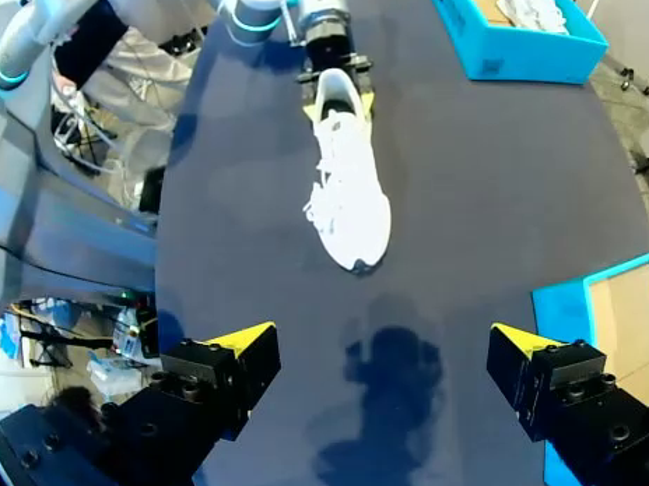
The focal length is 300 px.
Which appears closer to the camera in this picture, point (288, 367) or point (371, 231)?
point (371, 231)

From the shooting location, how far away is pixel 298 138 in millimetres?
498

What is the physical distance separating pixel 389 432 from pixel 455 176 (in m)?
0.410

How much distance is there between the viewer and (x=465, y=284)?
1.265 feet

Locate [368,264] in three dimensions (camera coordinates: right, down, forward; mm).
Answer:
(57, 29, 384)

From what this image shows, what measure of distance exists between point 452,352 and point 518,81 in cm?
53.2

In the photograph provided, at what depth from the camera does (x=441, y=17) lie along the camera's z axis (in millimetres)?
504

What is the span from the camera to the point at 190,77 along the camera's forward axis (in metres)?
0.623

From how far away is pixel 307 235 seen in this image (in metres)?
0.454

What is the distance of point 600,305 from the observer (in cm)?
31.4

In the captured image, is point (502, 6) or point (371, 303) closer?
point (371, 303)

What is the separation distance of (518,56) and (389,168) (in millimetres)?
333

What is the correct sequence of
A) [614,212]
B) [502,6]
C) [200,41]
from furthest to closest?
1. [200,41]
2. [502,6]
3. [614,212]

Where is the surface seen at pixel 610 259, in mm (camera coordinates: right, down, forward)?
(480, 40, 325)

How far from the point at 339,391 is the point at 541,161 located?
0.505m

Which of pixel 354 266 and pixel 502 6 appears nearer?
pixel 354 266

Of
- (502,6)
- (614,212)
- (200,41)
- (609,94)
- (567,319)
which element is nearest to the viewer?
(567,319)

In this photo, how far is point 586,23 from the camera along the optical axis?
0.290 meters

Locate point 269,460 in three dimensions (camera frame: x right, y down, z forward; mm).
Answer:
(-113, 360, 390)

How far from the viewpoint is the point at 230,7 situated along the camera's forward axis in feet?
1.392

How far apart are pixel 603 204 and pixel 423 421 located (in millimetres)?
487

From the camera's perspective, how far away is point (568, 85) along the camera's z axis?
40.4 centimetres

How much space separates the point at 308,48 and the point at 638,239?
0.687 meters
